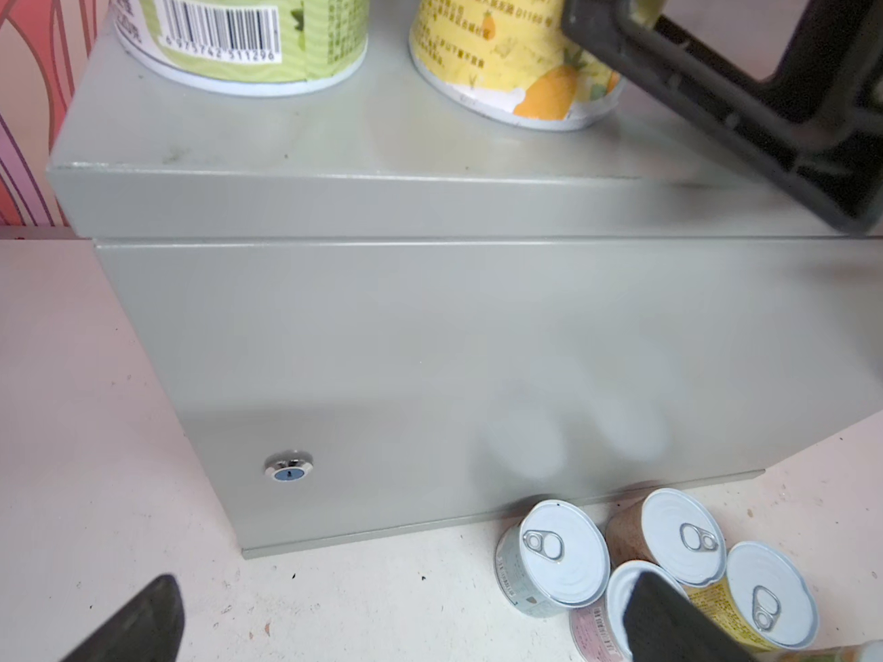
gap fingertips the pink-labelled can at pixel (601, 640) - 340mm
gap fingertips the green-labelled can at pixel (239, 19) - 132mm
